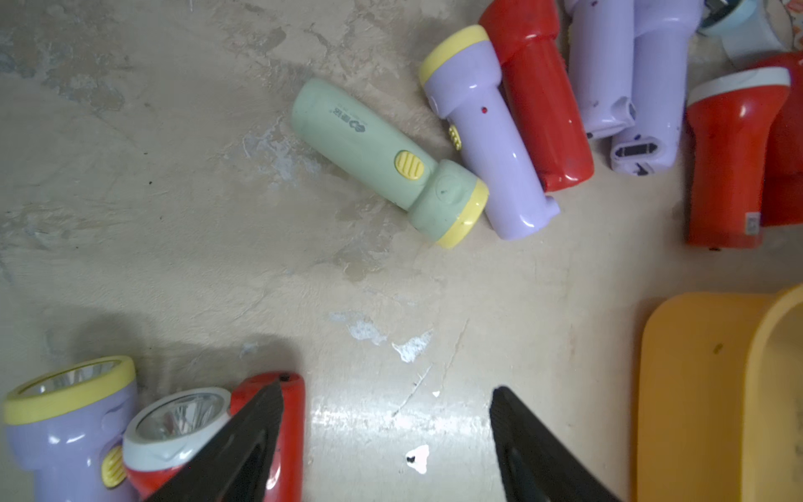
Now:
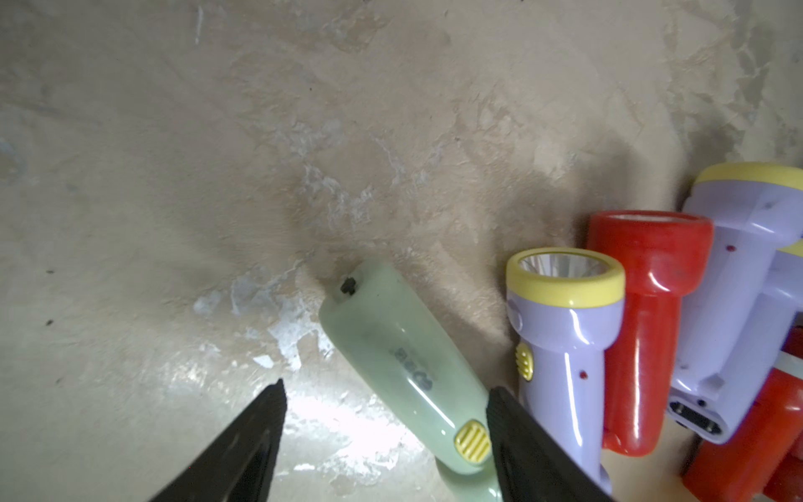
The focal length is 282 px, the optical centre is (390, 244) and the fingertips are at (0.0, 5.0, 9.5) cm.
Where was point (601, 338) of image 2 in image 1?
[487, 77]
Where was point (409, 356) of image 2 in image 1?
[343, 112]
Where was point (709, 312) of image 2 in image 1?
[598, 56]
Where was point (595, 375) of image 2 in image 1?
[497, 110]
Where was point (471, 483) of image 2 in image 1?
[421, 199]
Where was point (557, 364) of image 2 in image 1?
[465, 113]
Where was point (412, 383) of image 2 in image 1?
[351, 129]
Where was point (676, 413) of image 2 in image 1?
[622, 156]
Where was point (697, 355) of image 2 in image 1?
[602, 91]
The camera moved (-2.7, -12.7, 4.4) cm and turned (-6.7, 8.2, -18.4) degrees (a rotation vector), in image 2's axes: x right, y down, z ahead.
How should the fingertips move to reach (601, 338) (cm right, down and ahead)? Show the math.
Same point in image 1: (487, 77)
Lens distortion: small
Corrected for the turn = (487, 77) rotated by (6.7, -8.2, 18.4) degrees = (503, 75)
Parallax in y = 75 - 338 = -263 px
Pixels from centre = 75 - 244 = -169 px
Depth = (focal length * move down - pixels from centre * move ahead) / parallax = (282 * (-12.7) - (-169) * 4.4) / (-263) = (-3581.4 - (-743.6)) / (-263) = -2837.8 / (-263) = 10.8 cm
Right of the camera ~ 8.1 cm
Down from the camera ~ 3.4 cm
Offset = (right, down, depth) - fingertips = (8.1, 3.4, 10.8) - (0.0, 5.0, 9.5) = (8.1, -1.6, 1.3) cm
Between the fingers? no
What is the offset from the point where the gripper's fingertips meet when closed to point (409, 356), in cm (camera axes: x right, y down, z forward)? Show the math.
Same point in image 1: (343, 112)
Lens distortion: small
Corrected for the turn = (343, 112) rotated by (6.7, -8.2, 18.4) degrees = (351, 50)
Parallax in y = 50 - 356 = -306 px
Pixels from centre = 50 - 244 = -194 px
Depth = (focal length * move down - pixels from centre * move ahead) / parallax = (282 * (-12.7) - (-194) * 4.4) / (-306) = (-3581.4 - (-853.6)) / (-306) = -2727.8 / (-306) = 8.9 cm
Right of the camera ~ 0.6 cm
Down from the camera ~ 3.3 cm
Offset = (right, down, depth) - fingertips = (0.6, 3.3, 8.9) - (0.0, 5.0, 9.5) = (0.6, -1.7, -0.6) cm
Between the fingers? maybe
